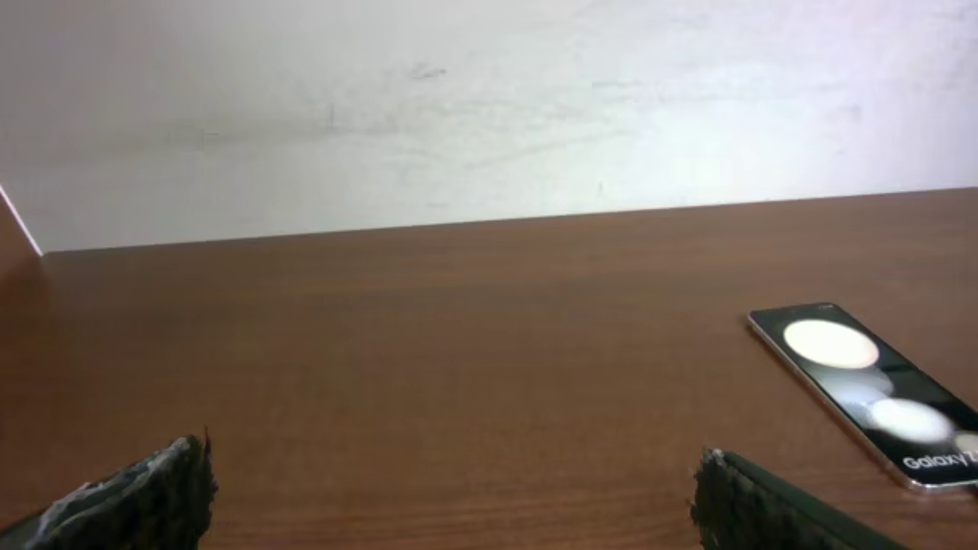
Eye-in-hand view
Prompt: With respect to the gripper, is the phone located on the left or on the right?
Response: right

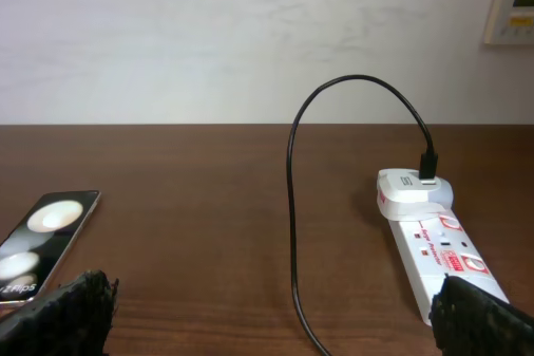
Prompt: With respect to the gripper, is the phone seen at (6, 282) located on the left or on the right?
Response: left

